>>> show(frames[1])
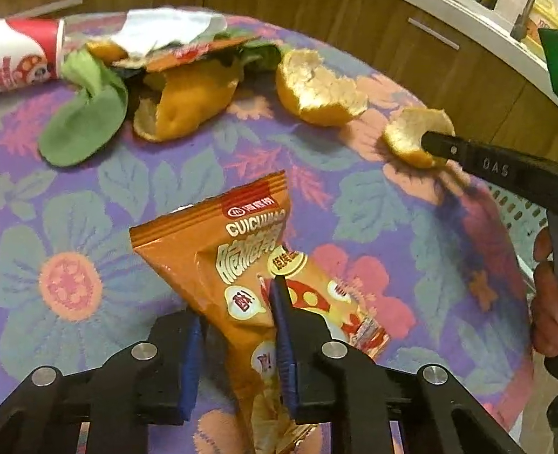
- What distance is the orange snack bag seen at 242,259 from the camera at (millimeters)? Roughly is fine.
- That's 121mm.
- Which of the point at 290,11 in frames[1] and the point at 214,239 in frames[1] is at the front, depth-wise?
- The point at 214,239 in frames[1], I think.
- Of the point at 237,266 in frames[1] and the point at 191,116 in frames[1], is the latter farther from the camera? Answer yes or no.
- Yes.
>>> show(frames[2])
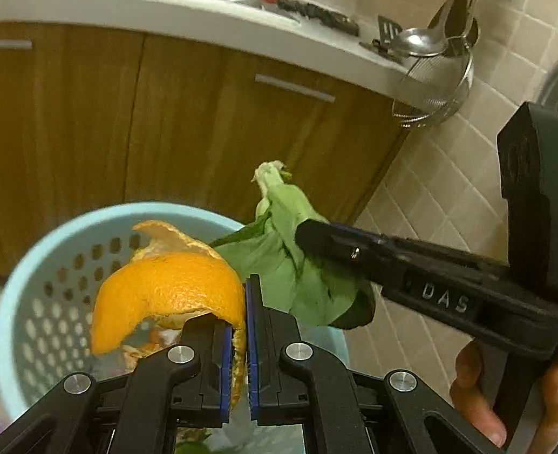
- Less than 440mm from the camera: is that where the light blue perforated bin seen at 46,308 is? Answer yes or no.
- Yes.
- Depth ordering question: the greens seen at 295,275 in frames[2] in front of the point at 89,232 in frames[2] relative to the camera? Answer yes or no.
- Yes.
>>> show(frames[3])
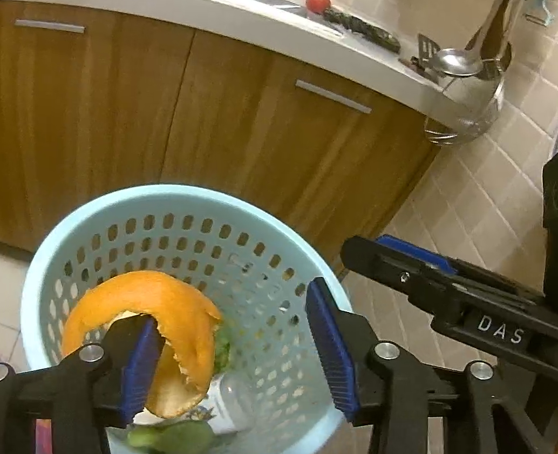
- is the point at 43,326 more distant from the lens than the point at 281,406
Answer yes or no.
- No.
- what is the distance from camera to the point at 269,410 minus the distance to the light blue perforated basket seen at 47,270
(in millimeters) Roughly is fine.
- Close to 108mm.
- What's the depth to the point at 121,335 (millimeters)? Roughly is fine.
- It's about 89mm away.
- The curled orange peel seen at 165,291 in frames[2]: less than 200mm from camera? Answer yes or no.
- Yes.
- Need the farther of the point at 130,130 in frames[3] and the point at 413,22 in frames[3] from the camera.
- My answer is the point at 413,22 in frames[3].
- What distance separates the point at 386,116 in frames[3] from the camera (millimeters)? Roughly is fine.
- It's 555mm away.
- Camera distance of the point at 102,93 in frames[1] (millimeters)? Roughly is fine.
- That's 180mm.
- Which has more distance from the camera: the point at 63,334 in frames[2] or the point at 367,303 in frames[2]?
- The point at 63,334 in frames[2] is further away.
